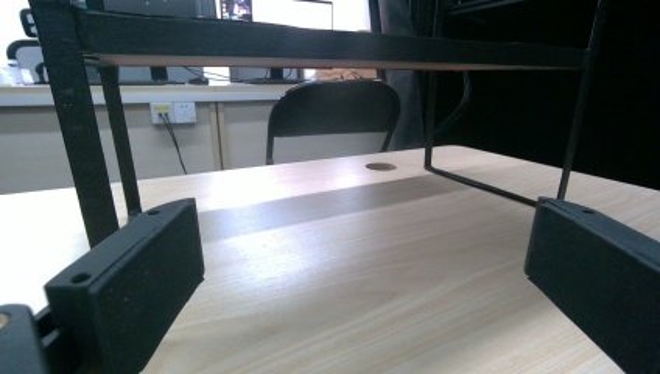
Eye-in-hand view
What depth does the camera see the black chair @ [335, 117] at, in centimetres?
108.0 centimetres
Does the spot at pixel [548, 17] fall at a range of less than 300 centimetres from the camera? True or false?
True
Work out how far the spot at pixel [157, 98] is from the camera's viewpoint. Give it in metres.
1.354 metres
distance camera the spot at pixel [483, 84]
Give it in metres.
1.466 metres
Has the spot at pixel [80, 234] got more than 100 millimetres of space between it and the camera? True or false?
True
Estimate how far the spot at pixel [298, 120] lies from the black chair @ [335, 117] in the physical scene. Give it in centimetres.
12.2 centimetres
